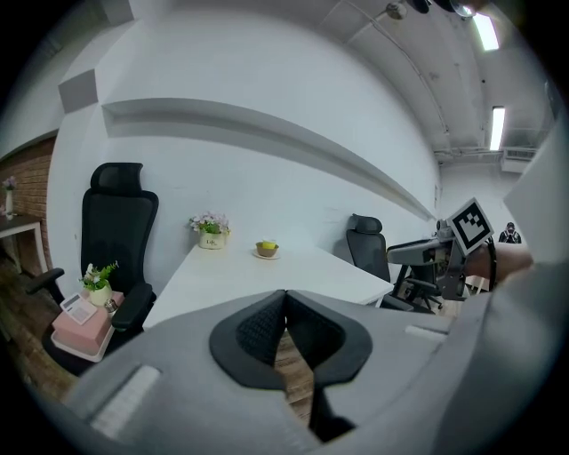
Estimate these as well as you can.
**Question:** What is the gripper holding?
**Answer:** Nothing, it's empty.

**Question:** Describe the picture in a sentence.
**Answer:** A gripper's view of a white-walled room with a white table, black office chairs, a flowerpot and a small bowl with something yellow in it.

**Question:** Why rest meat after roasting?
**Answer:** Resting helps the meat keep its juices when it is cut.

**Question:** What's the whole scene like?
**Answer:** It's a bright indoor space with white walls and strip lights on the ceiling. A white table holds a pot of flowers and a small bowl, with black office chairs around it. On the left chair there is a pink box with a small potted plant and other items, and another gripper-like device with a black and white marker is on the right.

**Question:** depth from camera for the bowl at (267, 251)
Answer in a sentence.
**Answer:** The image puts the bowl at (267, 251) at a depth of 0.619 m.

